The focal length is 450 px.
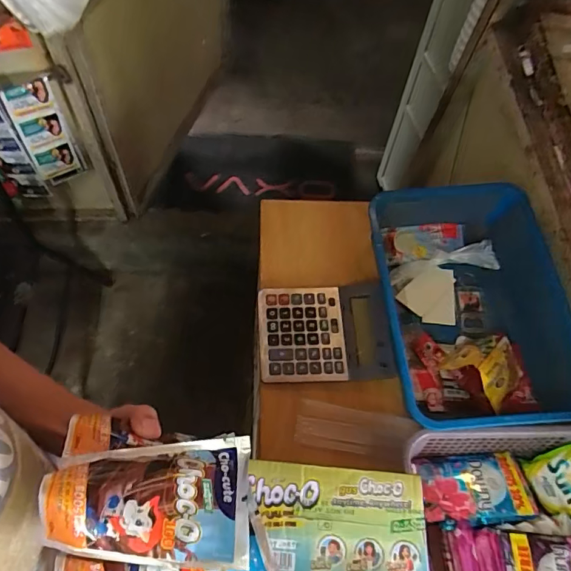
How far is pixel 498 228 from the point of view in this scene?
738 mm

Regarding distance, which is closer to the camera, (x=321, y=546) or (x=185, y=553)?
(x=185, y=553)

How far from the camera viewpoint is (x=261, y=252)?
0.71 metres

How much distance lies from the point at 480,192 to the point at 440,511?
45.5cm

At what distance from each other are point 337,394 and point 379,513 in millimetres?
202

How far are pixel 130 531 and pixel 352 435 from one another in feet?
1.31

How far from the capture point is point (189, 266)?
1.38 metres

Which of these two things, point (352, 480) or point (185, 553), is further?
point (352, 480)

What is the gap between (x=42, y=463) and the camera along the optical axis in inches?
13.26

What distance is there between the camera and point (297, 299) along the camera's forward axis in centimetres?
67.7

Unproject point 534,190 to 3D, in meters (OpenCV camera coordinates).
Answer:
(0.381, -0.143, 0.736)

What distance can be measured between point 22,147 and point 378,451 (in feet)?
3.05

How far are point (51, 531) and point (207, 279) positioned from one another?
115.9cm

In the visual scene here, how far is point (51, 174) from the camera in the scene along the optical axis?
1011 mm

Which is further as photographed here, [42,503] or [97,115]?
[97,115]

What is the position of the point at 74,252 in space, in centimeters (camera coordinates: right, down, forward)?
(-61.0, -9.2, 123.1)

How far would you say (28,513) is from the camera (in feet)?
1.01

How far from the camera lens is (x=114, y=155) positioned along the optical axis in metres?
1.08

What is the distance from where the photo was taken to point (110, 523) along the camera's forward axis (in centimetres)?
26.0

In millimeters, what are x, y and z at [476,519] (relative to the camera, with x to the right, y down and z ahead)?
(232, 291, 559)

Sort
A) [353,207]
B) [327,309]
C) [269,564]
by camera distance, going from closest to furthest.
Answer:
1. [269,564]
2. [327,309]
3. [353,207]

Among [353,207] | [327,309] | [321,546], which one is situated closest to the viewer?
[321,546]

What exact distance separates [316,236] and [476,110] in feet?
1.66
